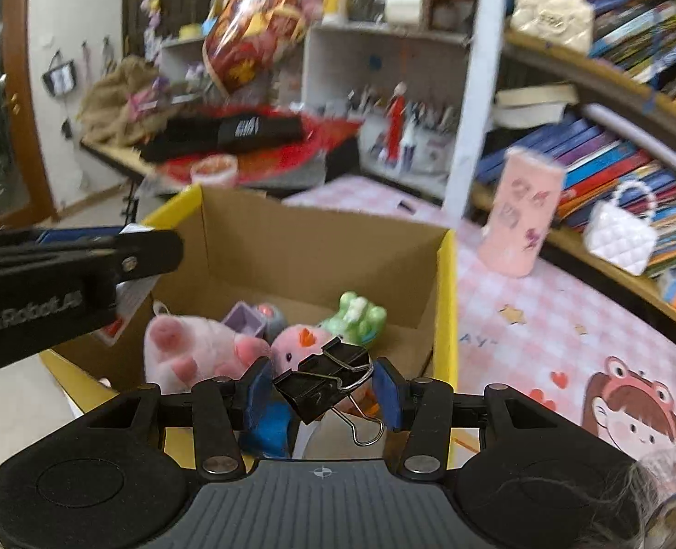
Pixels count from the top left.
Find the distance between pixel (434, 340) and the camera. Answer: approximately 20.4 centimetres
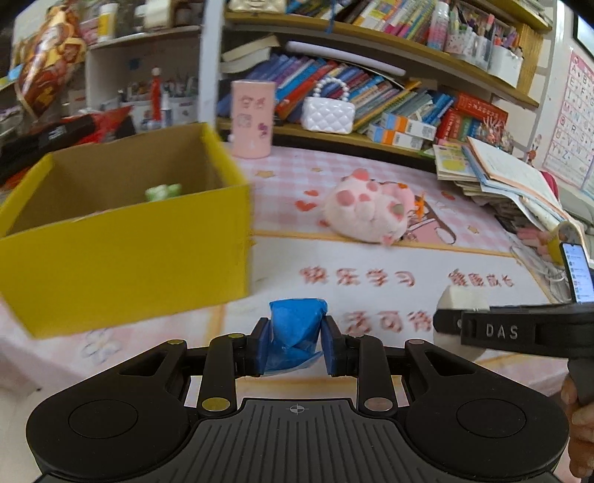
Find the distance between pixel (472, 91) and the camera. Answer: approximately 70.6 centimetres
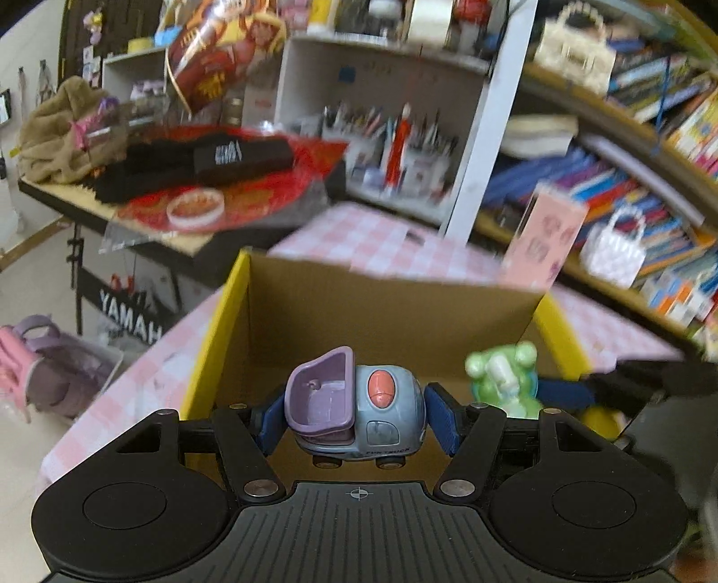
Find the distance between pixel (565, 463) and the camera. Answer: approximately 6.1 centimetres
